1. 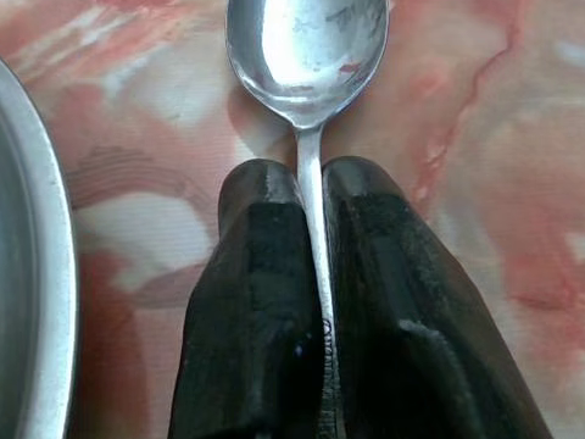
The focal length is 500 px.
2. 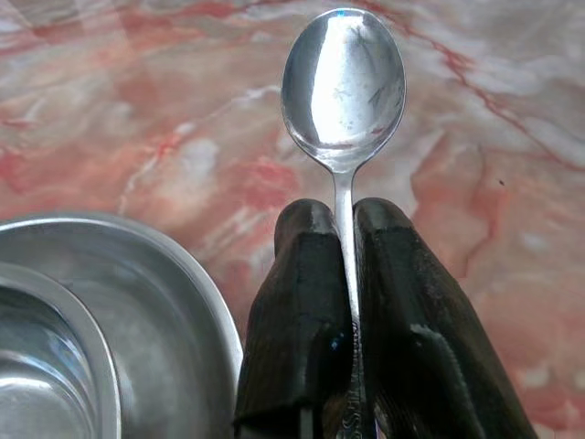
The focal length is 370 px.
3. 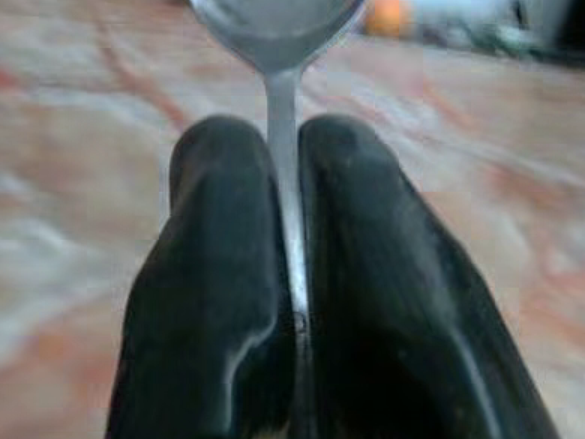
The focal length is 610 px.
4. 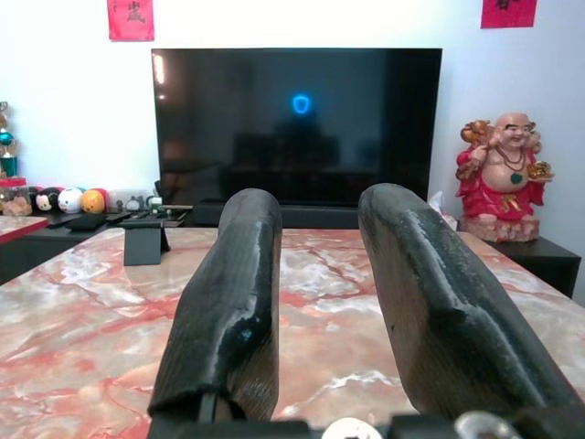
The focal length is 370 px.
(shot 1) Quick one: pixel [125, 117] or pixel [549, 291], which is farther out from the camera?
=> pixel [125, 117]
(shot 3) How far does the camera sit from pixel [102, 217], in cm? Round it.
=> 34
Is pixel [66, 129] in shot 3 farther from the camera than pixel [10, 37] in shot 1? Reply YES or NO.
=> YES.
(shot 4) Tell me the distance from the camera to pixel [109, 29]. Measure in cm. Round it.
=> 149
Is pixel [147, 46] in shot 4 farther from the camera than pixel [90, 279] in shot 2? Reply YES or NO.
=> YES.
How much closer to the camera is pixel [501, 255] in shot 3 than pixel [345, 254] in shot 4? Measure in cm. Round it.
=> 32
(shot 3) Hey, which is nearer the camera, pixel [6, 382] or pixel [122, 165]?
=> pixel [6, 382]
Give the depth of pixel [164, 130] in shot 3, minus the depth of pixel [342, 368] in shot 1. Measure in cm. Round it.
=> 38
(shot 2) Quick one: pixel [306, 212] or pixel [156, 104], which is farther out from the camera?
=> pixel [156, 104]
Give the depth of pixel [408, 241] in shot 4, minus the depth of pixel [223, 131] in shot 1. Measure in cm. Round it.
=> -4
